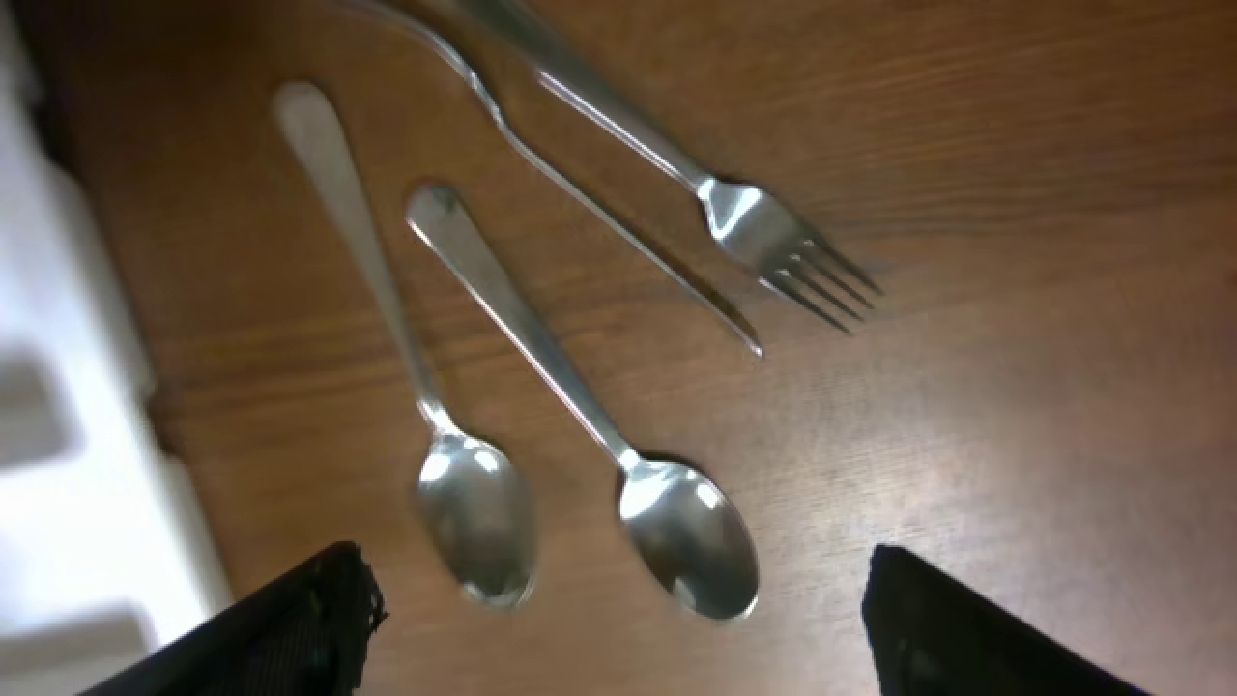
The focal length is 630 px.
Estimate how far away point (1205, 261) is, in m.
0.239
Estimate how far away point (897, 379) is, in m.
0.243
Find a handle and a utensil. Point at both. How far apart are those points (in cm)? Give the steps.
Handle: pixel (439, 221), depth ≈ 22.2 cm
Utensil: pixel (474, 505), depth ≈ 24.5 cm
Difference in the image plane ≈ 10.7 cm
Depth difference = 24.5 − 22.2 = 2.3 cm
Distance = √(difference in the image plane² + depth difference²) = √(10.7² + 2.3²) = 10.9 cm
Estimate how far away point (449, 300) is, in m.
0.228
